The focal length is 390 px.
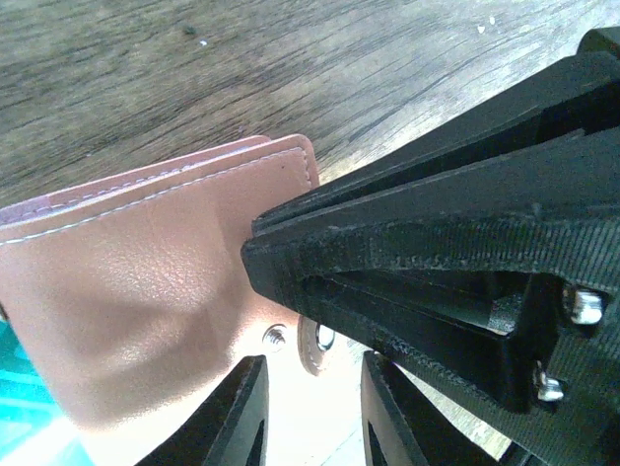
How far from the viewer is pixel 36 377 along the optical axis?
93mm

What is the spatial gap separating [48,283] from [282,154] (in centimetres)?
5.7

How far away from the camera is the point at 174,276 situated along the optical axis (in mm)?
85

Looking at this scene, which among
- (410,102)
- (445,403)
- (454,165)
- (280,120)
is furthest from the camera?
(445,403)

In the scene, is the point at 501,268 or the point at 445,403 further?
the point at 445,403

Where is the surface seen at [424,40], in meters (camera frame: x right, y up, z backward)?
(0.042, 0.071, -0.142)

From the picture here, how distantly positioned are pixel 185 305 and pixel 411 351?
51 millimetres

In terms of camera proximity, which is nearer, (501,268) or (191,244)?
(501,268)

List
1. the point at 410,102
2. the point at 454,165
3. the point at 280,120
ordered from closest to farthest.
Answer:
1. the point at 454,165
2. the point at 280,120
3. the point at 410,102

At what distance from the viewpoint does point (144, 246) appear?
7.9cm

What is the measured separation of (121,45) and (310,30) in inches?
2.11

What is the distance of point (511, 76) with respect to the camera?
0.589ft

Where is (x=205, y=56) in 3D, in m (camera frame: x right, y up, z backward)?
(-0.027, 0.045, -0.099)

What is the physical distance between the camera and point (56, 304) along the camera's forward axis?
7.3 cm

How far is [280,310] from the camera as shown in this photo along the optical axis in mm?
104

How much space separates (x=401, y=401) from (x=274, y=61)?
0.305 ft

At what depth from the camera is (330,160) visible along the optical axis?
0.427ft

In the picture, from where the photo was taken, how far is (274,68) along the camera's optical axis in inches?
4.35

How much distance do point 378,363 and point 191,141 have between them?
0.237 ft

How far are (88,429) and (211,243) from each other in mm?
48

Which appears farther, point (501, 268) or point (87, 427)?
point (87, 427)

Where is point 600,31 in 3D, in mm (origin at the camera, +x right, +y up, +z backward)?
(61, 42, -80)

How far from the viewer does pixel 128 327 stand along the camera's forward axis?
8.2cm
